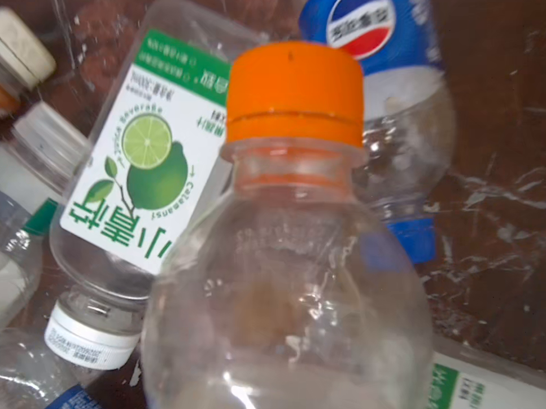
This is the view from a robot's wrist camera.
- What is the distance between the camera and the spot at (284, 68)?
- 82 millimeters
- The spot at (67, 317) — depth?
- 163 millimeters
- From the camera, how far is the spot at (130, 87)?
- 175 millimeters
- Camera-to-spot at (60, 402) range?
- 160 millimeters
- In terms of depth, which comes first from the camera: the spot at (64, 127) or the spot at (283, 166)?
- The spot at (283, 166)
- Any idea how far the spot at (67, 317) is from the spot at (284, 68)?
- 142 millimeters
